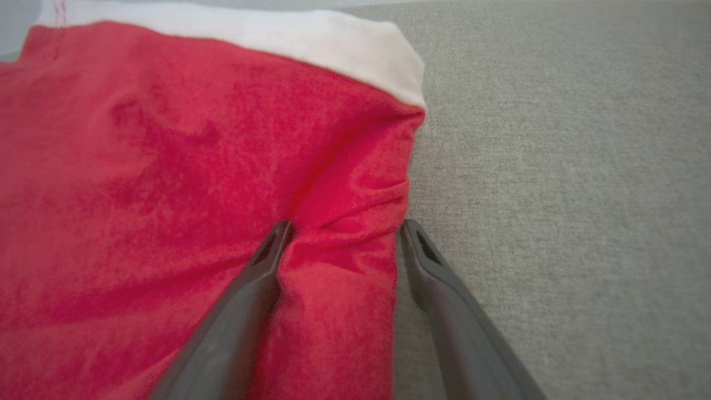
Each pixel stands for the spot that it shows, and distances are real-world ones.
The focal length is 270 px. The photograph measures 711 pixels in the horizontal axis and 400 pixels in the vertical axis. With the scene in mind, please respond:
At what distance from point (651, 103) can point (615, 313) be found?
4.81 inches

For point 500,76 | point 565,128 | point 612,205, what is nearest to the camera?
point 612,205

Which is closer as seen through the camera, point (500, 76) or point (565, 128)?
point (565, 128)

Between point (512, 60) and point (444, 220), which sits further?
point (512, 60)

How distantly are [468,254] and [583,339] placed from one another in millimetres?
41

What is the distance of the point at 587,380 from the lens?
0.07 m

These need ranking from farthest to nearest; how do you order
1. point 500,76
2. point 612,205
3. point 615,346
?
point 500,76
point 612,205
point 615,346

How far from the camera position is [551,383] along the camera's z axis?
0.244ft

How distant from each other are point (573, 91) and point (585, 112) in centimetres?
1.7

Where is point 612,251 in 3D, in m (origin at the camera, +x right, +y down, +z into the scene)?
(0.092, 0.019, 0.093)

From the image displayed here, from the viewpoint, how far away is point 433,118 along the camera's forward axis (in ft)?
0.44

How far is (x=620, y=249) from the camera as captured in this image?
0.09 m

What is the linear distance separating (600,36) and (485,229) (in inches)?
6.94

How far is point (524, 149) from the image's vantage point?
119 mm

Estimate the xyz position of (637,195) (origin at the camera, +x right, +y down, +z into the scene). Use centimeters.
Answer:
(11.4, -0.1, 10.3)

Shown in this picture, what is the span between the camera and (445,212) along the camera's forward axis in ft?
0.34

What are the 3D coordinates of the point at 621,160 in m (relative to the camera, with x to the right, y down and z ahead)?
(0.117, -0.017, 0.113)

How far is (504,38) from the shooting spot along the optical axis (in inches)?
6.89

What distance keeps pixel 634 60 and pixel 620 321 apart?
0.540ft

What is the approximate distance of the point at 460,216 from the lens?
0.10m

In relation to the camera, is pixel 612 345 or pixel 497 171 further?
pixel 497 171

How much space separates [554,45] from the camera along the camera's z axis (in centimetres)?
16.6

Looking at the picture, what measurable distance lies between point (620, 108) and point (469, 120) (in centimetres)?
8.0
